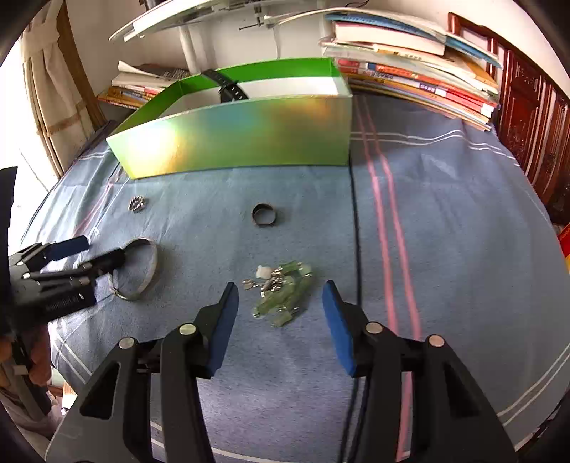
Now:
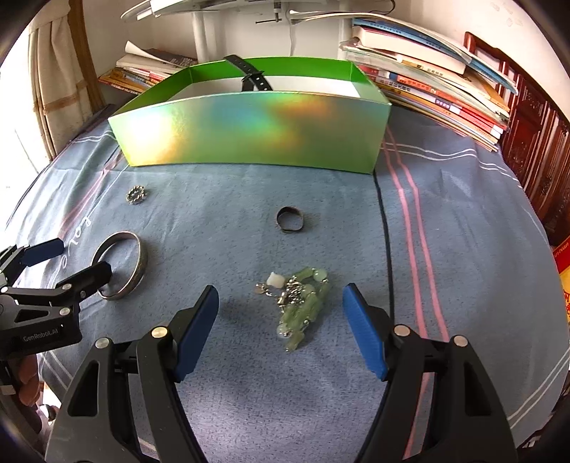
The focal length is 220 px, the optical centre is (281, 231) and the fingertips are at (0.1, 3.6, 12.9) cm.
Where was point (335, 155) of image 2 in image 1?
[308, 151]
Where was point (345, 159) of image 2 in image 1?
[319, 154]
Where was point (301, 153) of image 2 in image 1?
[278, 153]
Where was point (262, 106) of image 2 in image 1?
[239, 115]
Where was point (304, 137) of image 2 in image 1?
[279, 139]
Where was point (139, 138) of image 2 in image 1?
[137, 153]
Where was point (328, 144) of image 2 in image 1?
[301, 141]
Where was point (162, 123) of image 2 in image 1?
[156, 138]
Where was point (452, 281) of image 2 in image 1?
[428, 265]
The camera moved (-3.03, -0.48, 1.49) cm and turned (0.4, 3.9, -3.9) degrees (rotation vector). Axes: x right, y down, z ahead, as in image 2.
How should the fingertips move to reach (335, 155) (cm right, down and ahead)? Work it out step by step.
Match in image 1: (308, 151)
Lens distortion: small
With the camera's turn undone = (308, 151) rotated by (-0.4, -3.9, 3.9) degrees = (298, 155)
Disparity in x = 298 − 335 = -37 px
Pixels from centre = 298 − 281 = 17 px
Depth = (focal length × move right − pixels from centre × move ahead) ÷ disparity = (220 × (-3.03) − 17 × 1.49) ÷ (-37) = (-666.6 − 25.33) ÷ (-37) = -691.93 ÷ (-37) = 18.7 cm
Right of the camera ≈ 4.8 cm
Down from the camera ≈ -6.9 cm
From the fingertips = (right, down, depth) − fingertips = (4.8, -6.9, 18.7) − (0.1, 3.6, 12.9) = (4.7, -10.5, 5.8) cm
Is that point where the fingertips would close? no
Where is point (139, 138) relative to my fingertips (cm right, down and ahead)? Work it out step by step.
Match in image 1: (137, 153)
Lens distortion: too large to triangulate
Depth by eye ≈ 17.6 cm
Right of the camera ≈ -14.6 cm
Down from the camera ≈ -9.6 cm
From the fingertips = (right, down, depth) − fingertips = (-14.6, -9.6, 17.6) − (0.1, 3.6, 12.9) = (-14.7, -13.2, 4.7) cm
Is that point where the fingertips would close? no
